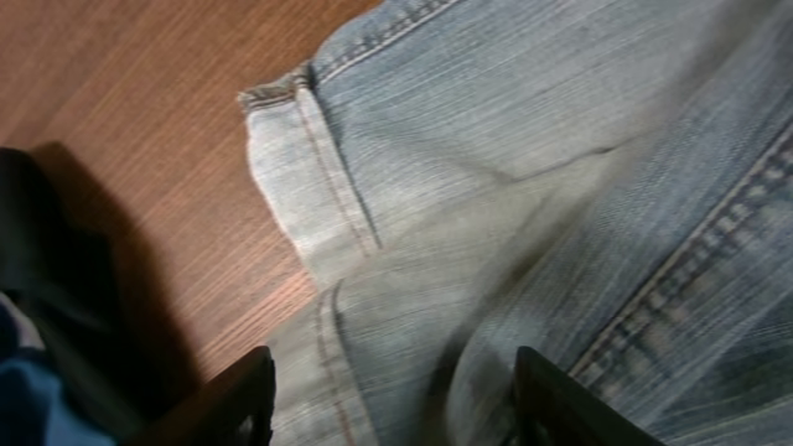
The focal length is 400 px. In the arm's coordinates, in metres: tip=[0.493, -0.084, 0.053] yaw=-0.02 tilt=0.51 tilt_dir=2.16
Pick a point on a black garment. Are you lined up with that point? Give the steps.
Black garment: at (56, 266)
Spot straight below the gripper: (428, 324)
Error right in the image ≈ -0.153 m
Error up in the image ≈ 0.011 m
Image right, in the arm's axes = (cos(yaw), sin(yaw)) = (cos(-0.02), sin(-0.02)) = (1.000, -0.020)
Image up, in the arm's axes = (-sin(yaw), cos(yaw)) = (0.020, 1.000)
Move = error right × image right + error up × image up = -0.153 × (1.000, -0.020) + 0.011 × (0.020, 1.000) = (-0.153, 0.014) m
New position = tip + move = (0.493, -0.084) + (-0.153, 0.014) = (0.340, -0.070) m
Distance to move = √((-0.153)² + 0.014²) = 0.154 m
Lined up (within 0.02 m)? 0.154 ≥ 0.02, so no
